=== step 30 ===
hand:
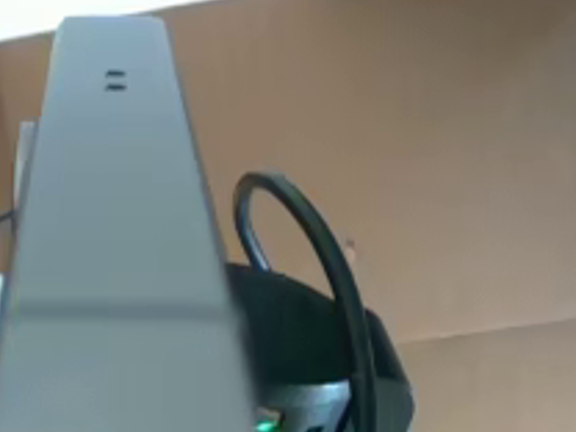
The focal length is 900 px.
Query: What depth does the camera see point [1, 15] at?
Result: Around 948 millimeters.
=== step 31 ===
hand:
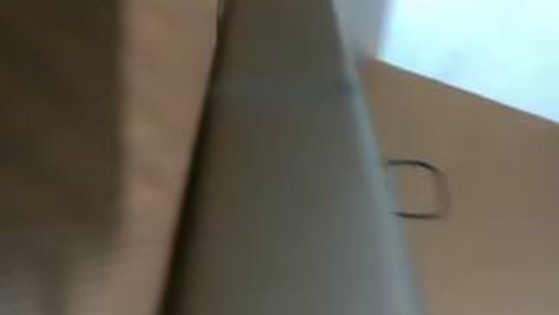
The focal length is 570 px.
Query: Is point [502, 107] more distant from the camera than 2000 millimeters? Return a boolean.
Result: False
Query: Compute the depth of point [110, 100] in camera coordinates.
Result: Its depth is about 140 millimeters.
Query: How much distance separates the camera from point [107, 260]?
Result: Somewhere near 182 millimeters.
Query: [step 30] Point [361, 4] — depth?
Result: Looks like 1052 millimeters.
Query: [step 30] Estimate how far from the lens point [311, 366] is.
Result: It's roughly 245 millimeters from the lens.
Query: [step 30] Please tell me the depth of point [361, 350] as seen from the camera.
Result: Close to 252 millimeters.
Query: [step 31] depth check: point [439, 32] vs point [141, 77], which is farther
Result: Point [439, 32], I'd say.
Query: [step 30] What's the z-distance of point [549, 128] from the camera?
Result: The camera is 1055 millimeters from point [549, 128].
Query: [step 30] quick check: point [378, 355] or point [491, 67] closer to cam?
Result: The nearer one is point [378, 355].
